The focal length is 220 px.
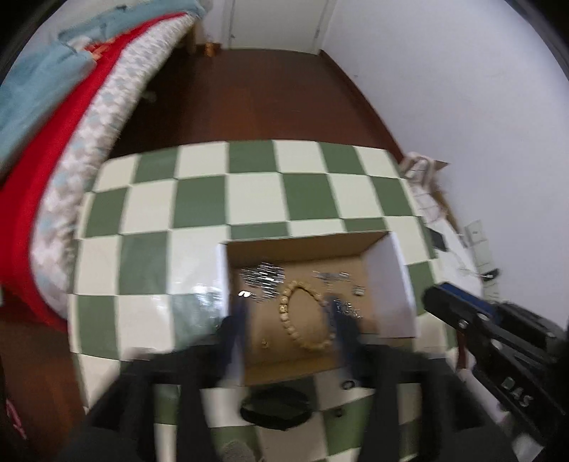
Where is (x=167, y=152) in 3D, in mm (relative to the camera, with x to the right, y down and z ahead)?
(-190, -142, 290)

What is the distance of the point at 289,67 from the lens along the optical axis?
52.28 inches

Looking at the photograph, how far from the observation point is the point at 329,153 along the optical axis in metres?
0.347

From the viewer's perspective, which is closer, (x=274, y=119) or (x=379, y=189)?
(x=379, y=189)

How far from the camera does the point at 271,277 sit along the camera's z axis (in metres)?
0.246

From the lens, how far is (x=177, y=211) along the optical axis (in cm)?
25.8

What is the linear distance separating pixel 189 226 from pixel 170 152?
0.470 ft

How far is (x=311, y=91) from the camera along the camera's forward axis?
120.8 cm

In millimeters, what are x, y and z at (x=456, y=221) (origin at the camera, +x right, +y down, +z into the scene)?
(720, -84, 719)

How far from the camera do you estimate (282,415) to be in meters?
0.188

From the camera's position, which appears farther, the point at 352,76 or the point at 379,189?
the point at 352,76

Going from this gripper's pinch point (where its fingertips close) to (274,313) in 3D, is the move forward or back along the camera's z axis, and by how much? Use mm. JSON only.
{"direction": "forward", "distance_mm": 104}

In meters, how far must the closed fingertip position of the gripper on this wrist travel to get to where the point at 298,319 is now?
0.121

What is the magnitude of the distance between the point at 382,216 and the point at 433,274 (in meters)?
0.133

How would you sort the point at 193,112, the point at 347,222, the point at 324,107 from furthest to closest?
the point at 324,107
the point at 193,112
the point at 347,222

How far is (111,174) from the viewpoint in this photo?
10.11 inches

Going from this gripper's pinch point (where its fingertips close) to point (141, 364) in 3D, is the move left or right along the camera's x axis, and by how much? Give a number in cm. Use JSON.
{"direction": "left", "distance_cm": 5.8}

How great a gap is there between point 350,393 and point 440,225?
748 mm

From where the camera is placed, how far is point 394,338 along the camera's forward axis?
0.701ft

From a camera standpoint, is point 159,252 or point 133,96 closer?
point 159,252

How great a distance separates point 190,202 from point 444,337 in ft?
1.432

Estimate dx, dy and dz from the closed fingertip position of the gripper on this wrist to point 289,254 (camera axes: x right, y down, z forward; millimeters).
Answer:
(4, -21, 102)

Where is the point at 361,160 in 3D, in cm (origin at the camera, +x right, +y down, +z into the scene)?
(13.6, -14.7, 35.9)

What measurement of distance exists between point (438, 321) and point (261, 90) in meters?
1.415

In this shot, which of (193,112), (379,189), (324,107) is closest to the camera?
(379,189)

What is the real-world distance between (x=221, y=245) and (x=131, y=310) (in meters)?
0.151

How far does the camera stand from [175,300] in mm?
218
